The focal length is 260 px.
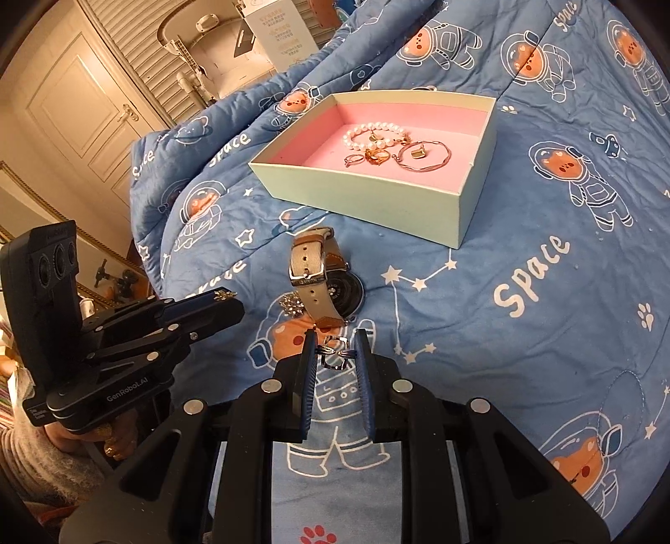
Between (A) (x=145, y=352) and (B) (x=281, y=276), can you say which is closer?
(A) (x=145, y=352)

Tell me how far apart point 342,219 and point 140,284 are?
2042mm

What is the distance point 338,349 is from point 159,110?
1.580 meters

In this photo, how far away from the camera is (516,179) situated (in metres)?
0.164

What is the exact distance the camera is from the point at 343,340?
15.3 centimetres

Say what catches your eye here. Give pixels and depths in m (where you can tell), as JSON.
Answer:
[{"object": "white door", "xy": [84, 96]}, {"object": "thin bangle", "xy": [423, 157]}, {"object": "pearl bracelet", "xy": [372, 134]}, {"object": "silver square ring", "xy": [335, 354]}, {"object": "sparkly brooch", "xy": [292, 305], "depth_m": 0.177}]

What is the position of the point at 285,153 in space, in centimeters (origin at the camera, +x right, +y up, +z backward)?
(-5.3, 12.6, -25.6)

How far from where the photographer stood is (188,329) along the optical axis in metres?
0.131

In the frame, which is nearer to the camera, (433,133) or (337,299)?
(337,299)

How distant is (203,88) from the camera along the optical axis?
0.846m

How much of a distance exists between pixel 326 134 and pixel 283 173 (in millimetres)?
123

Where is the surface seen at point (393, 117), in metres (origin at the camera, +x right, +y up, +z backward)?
(0.067, 0.175, -0.252)

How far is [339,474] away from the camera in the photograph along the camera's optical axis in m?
0.104

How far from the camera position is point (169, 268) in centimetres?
26.8

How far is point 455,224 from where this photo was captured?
13.8 cm

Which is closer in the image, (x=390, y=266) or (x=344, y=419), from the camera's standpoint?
(x=344, y=419)

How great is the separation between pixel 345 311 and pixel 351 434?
7.6 centimetres

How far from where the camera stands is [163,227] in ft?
1.177
